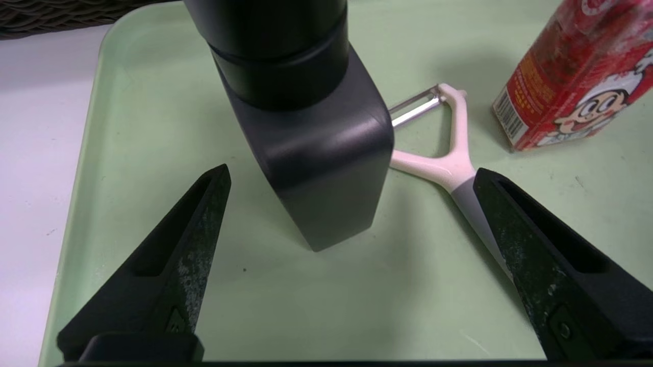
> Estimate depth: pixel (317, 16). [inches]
2.3 in
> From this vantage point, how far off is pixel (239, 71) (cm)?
6.8 cm
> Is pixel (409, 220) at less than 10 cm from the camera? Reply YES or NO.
NO
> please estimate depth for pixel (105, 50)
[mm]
214 mm
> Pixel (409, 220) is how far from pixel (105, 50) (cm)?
22.1 cm
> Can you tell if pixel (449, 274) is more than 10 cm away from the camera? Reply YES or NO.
YES
